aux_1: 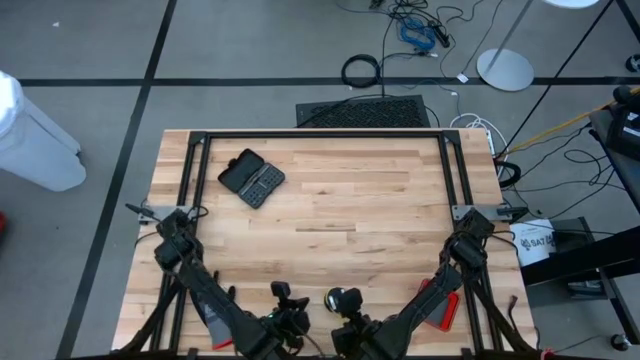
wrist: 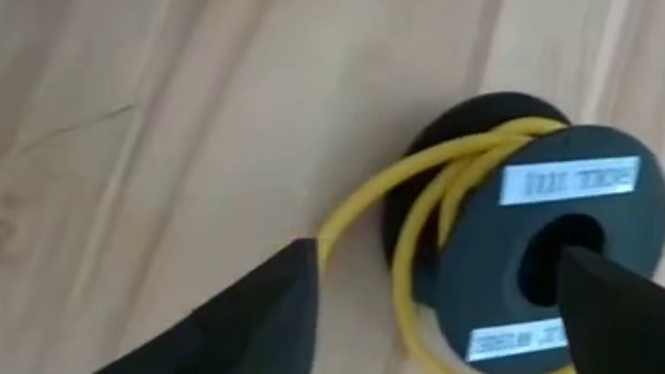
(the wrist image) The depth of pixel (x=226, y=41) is 14.6 centimeters.
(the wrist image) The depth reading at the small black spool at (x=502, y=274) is 13.5 centimeters.
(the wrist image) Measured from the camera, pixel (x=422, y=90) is 16.9 centimeters away.
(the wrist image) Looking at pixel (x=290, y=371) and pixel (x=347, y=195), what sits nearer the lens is pixel (x=290, y=371).
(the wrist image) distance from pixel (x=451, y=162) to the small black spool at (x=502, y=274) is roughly 3.1 centimeters
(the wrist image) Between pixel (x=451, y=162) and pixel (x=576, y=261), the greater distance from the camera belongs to pixel (x=451, y=162).
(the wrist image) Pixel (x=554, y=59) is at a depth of 18.7 centimeters.
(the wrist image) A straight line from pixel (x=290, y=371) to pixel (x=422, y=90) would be 10.4 centimeters long.
